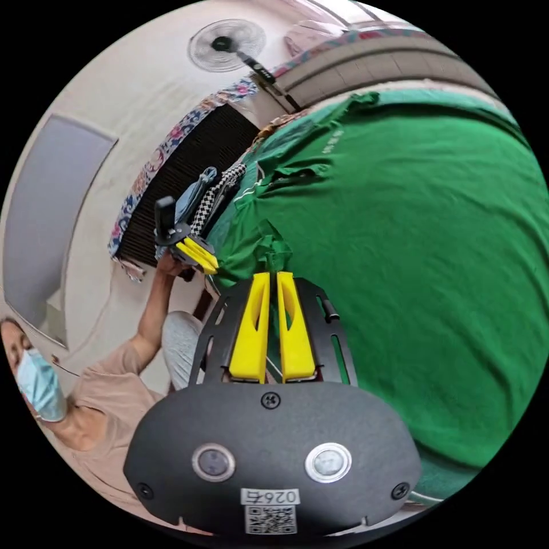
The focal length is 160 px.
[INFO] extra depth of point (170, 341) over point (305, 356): 330 mm.
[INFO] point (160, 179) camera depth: 850 mm.
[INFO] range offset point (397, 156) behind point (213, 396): 133 mm.
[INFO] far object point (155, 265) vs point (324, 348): Point (155, 265).
